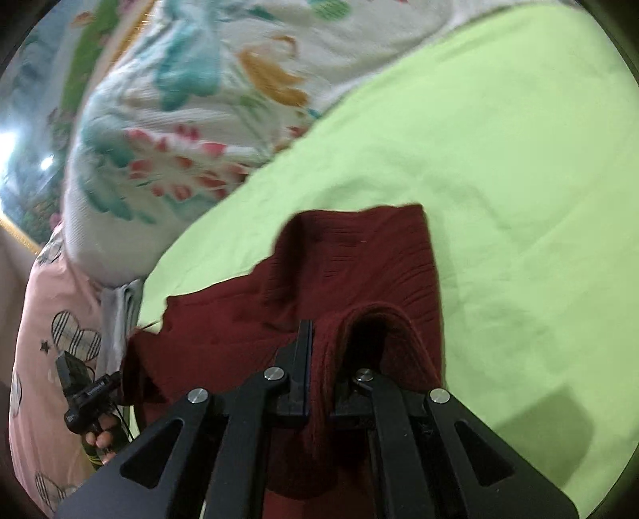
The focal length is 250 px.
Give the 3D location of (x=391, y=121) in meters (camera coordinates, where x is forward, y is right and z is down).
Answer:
(0.207, 0.075, -0.139)

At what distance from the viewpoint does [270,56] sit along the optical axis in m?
0.250

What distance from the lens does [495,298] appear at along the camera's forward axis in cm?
10.4

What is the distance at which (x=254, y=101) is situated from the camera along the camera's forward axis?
293 mm

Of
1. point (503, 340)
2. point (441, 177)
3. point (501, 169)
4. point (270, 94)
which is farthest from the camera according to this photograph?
point (270, 94)

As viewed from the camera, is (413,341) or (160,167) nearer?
(413,341)

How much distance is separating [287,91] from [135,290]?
62.9cm

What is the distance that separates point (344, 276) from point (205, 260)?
27.9 cm

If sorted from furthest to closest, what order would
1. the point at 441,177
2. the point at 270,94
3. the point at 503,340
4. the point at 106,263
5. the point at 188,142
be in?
the point at 106,263
the point at 188,142
the point at 270,94
the point at 441,177
the point at 503,340

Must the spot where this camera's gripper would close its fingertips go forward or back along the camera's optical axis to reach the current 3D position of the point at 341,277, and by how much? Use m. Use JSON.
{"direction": "forward", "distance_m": 0.048}

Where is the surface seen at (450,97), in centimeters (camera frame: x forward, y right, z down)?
(16.7, 12.7, -15.6)

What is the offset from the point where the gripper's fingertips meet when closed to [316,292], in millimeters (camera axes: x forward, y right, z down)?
(60, 0, -14)

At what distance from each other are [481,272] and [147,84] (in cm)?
48.3

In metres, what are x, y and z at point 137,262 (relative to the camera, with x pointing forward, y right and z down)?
(0.538, -0.480, -0.003)

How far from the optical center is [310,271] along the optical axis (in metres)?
0.202

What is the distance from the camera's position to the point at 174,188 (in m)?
0.391

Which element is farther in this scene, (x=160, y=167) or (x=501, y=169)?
(x=160, y=167)

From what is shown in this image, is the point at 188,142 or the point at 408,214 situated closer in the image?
the point at 408,214

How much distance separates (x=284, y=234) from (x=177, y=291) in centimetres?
30.9

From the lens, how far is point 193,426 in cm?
5.3

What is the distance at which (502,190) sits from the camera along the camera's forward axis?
118 mm

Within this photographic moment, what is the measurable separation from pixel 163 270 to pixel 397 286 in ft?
1.707

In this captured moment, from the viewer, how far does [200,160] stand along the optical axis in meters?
0.353

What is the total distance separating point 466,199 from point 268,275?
6.70 inches

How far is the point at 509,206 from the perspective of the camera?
0.112m

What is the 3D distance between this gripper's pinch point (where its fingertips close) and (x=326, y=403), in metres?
0.057

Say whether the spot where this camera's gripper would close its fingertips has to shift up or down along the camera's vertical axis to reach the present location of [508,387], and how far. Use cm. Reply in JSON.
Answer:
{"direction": "down", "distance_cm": 2.3}
